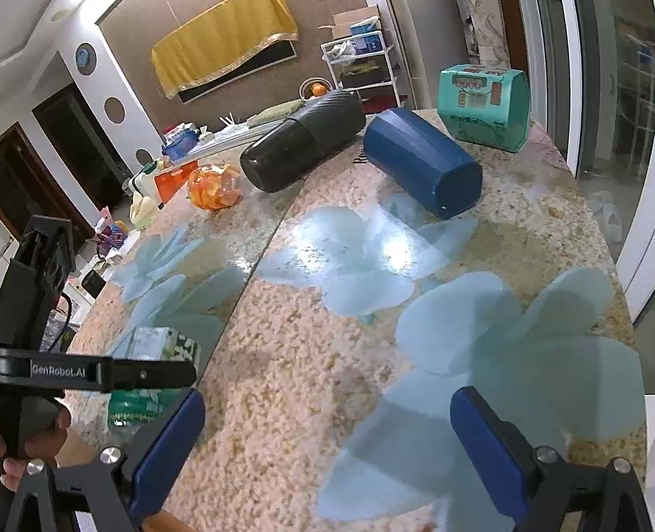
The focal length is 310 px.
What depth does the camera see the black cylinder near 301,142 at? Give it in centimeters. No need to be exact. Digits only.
37
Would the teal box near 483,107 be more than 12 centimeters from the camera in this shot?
Yes
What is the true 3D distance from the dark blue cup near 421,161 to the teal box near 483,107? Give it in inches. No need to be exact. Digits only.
5
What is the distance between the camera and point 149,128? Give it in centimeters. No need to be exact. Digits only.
236
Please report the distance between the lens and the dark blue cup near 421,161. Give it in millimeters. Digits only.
246
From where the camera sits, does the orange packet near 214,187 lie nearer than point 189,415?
No
